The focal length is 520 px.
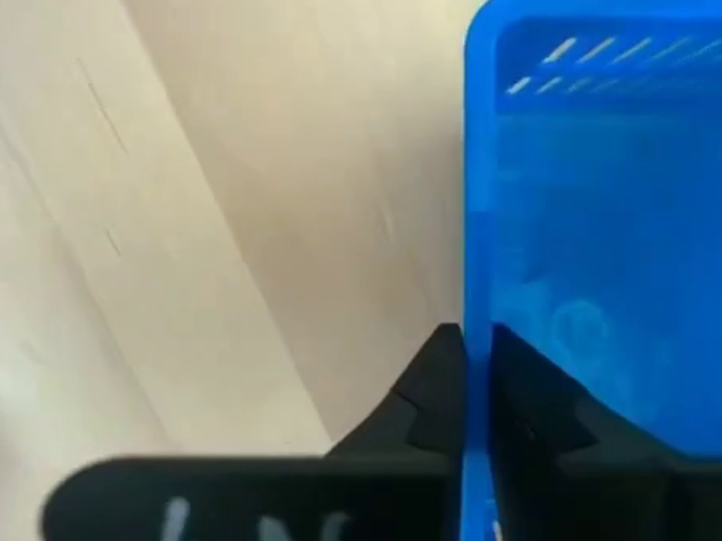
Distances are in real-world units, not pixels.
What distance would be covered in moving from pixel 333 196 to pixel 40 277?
9.5 cm

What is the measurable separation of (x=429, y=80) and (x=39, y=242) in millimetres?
129

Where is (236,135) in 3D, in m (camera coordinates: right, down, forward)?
(-0.037, -0.040, 0.160)

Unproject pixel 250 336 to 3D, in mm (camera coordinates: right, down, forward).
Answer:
(-35, 21, 172)

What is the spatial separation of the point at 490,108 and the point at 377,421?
2.04 inches

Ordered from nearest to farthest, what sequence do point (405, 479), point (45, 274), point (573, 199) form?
point (405, 479) < point (573, 199) < point (45, 274)

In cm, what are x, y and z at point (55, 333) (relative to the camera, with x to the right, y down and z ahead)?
(-9.7, 2.0, 17.7)

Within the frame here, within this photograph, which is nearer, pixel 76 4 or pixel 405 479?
pixel 405 479

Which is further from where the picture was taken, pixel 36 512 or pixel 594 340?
pixel 36 512

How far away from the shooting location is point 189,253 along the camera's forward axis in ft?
0.551

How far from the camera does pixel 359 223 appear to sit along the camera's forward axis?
0.162 metres

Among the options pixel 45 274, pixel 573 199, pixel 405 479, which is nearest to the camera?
pixel 405 479

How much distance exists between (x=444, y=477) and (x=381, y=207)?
0.128 meters

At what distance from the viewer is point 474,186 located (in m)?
0.084

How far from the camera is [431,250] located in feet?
0.531

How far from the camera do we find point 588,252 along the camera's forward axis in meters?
0.152

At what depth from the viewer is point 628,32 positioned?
3.60 inches

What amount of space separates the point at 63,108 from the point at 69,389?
0.291 ft

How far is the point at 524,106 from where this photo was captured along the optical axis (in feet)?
0.477

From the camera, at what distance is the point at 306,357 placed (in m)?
0.172

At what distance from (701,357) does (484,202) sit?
0.123 m

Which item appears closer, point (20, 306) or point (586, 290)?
point (586, 290)

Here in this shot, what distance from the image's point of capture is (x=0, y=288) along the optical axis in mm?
175
